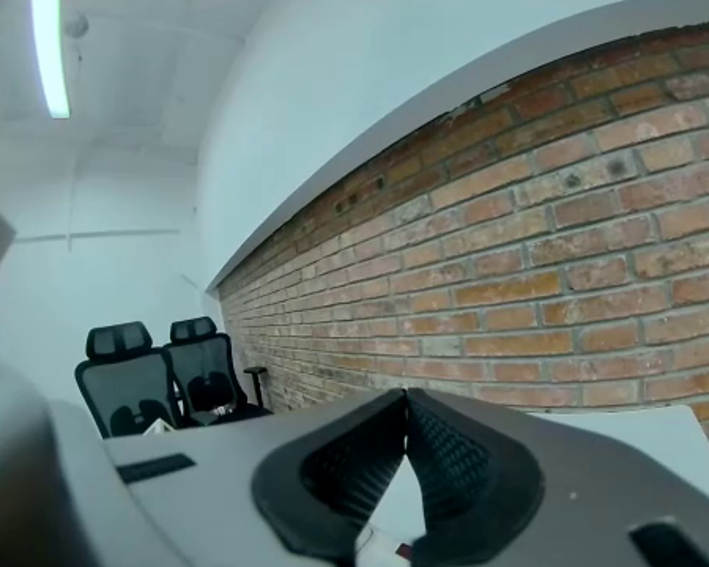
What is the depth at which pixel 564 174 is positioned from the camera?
293 mm

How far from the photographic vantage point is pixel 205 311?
2.540 metres

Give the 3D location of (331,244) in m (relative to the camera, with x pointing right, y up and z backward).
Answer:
(-0.081, 0.134, -0.837)

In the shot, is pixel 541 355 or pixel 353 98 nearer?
pixel 541 355

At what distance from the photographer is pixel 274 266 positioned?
1.243 metres

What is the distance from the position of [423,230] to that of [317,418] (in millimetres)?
530

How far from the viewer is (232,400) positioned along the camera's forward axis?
171.7 centimetres

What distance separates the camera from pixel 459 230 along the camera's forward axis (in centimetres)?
47.6

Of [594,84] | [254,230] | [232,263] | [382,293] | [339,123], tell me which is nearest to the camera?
[594,84]

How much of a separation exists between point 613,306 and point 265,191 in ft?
3.626

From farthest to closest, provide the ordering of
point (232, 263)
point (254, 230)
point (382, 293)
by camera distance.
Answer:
1. point (232, 263)
2. point (254, 230)
3. point (382, 293)

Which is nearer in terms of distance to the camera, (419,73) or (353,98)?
(419,73)

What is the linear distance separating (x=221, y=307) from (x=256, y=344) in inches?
46.15

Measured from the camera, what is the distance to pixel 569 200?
11.61 inches

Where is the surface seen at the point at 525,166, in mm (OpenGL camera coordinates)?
(314, 228, -346)

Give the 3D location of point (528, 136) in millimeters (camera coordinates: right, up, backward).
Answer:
(318, 288, -329)

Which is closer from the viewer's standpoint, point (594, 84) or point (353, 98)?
point (594, 84)

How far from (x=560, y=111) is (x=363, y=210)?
0.556 metres

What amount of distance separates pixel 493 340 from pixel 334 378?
0.666 meters

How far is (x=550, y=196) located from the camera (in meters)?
0.320

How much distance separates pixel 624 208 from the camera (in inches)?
8.74

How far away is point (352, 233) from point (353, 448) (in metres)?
0.709

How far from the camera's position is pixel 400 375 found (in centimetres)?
65.3
